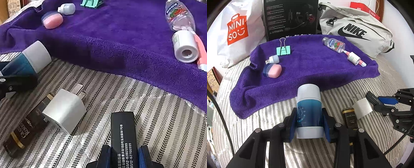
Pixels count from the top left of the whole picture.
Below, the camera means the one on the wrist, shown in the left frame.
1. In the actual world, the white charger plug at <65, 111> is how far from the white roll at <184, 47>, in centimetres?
~13.4 centimetres
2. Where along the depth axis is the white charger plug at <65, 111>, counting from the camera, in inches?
I'd say 4.7 inches.
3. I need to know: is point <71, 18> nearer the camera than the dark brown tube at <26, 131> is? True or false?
false
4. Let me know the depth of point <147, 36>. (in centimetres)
The camera is 19.8 centimetres from point <147, 36>.
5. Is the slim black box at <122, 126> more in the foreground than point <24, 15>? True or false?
true
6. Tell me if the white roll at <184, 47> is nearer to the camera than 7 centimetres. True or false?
false
